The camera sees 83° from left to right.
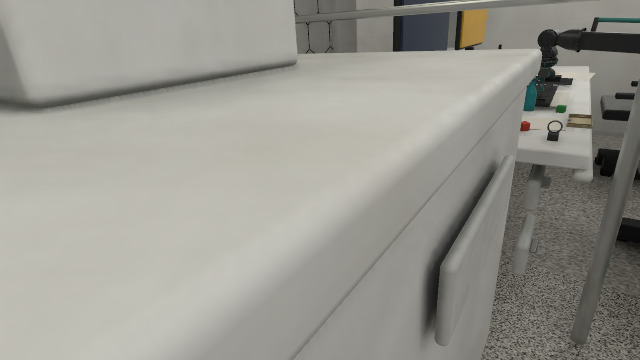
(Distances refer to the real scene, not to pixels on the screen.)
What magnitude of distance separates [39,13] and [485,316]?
4.432 feet

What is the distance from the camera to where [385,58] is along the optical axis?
3.488ft

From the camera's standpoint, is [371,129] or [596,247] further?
[596,247]

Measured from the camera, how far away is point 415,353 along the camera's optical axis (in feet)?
1.566

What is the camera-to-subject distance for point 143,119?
432mm

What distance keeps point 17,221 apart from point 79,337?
12.1cm

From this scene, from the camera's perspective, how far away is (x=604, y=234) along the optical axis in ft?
4.163

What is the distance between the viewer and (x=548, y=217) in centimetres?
238.0

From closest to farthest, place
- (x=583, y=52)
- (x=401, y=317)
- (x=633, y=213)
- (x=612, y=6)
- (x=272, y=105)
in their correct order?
(x=401, y=317)
(x=272, y=105)
(x=633, y=213)
(x=612, y=6)
(x=583, y=52)

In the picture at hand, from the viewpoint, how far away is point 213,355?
134 mm

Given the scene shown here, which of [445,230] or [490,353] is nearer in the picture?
[445,230]

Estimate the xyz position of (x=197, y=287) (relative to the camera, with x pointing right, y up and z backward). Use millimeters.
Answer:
(-46, -41, -138)

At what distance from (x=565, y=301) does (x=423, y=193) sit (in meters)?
1.793

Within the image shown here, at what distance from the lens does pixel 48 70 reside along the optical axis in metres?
0.534

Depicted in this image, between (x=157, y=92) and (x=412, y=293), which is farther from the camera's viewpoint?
(x=157, y=92)

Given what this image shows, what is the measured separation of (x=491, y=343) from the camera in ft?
4.849

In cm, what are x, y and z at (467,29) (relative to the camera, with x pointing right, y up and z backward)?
(117.8, 120.2, -289.8)

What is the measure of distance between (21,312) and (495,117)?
0.599m

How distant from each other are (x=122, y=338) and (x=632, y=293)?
224.5 cm

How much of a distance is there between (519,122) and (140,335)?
115.7cm

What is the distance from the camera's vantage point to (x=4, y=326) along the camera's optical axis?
12.1 centimetres

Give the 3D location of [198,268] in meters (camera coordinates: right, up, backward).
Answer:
(-0.049, -0.036, -0.146)

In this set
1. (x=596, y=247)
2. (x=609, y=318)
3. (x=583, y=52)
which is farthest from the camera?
(x=583, y=52)
